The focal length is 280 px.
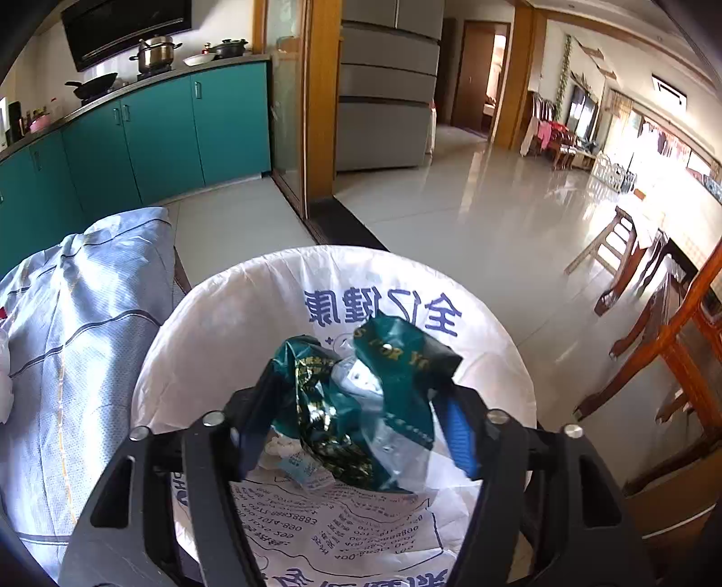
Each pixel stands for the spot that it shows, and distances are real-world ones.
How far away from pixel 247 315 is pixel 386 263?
13.7 cm

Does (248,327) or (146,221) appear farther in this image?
(146,221)

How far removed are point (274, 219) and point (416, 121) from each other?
3.811 feet

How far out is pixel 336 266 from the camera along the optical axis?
0.849ft

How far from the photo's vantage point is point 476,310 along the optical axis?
215 mm

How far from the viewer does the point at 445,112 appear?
366.2 cm

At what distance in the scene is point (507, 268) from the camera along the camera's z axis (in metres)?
1.075

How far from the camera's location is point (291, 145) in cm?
110.9

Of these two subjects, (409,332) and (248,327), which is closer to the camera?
(409,332)

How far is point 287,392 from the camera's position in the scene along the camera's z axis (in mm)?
100

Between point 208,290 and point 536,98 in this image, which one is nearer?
point 208,290

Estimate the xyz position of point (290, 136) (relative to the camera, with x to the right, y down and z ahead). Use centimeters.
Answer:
(-30.2, -70.4, 108.7)

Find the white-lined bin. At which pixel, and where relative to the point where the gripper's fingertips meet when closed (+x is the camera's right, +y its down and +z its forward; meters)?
(253, 298), offset (-0.097, -0.031, 0.113)

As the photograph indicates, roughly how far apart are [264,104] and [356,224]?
35.90 inches

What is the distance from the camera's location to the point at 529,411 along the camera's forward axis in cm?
14.7

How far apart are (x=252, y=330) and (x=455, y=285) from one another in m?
0.190

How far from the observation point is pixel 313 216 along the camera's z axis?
121.5 cm

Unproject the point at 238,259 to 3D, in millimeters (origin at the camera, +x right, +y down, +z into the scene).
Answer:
(-457, -128, 987)
